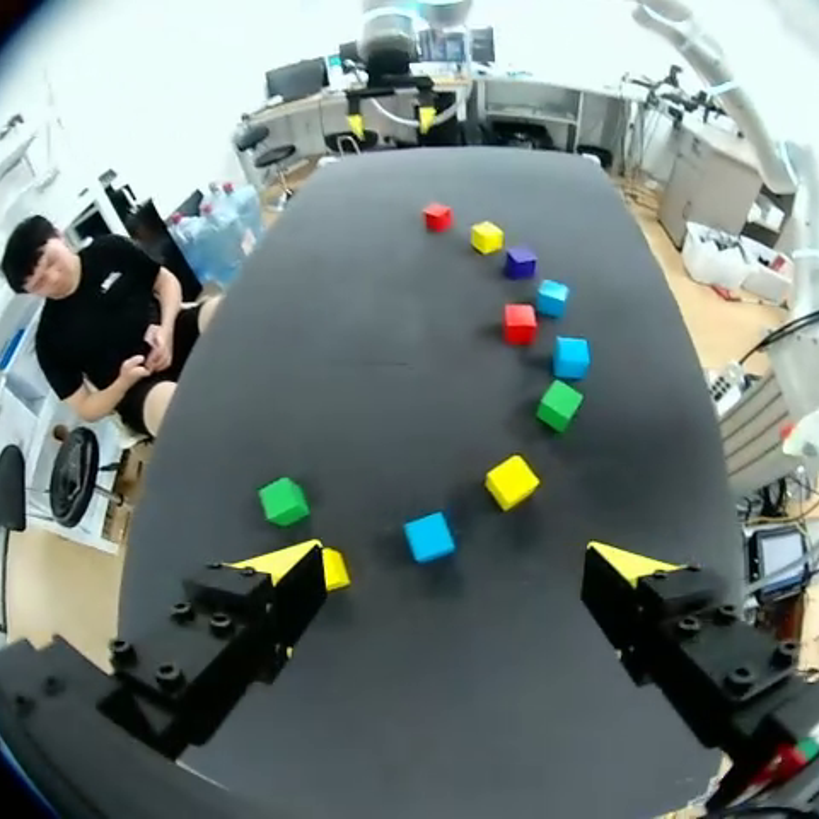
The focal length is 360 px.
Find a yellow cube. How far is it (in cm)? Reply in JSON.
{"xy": [511, 482], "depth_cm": 28.2}
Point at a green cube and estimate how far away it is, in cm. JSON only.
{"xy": [560, 401], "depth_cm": 31.5}
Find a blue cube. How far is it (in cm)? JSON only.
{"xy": [430, 541], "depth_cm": 26.2}
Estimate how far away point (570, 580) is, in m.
0.267
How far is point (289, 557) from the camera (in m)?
0.088
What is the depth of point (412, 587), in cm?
27.2
